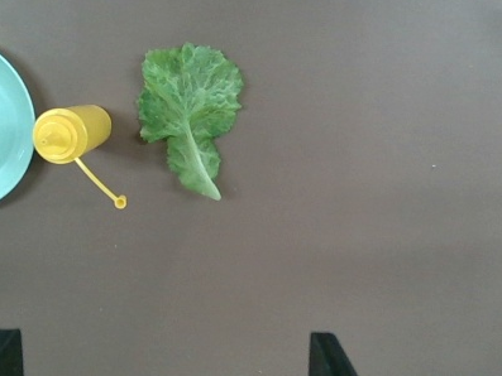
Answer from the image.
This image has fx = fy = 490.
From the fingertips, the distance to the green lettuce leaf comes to 38.7 centimeters.
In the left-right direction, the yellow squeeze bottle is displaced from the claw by 10.0 centimeters left.
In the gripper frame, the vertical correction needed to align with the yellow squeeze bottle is 6.0 centimeters up.
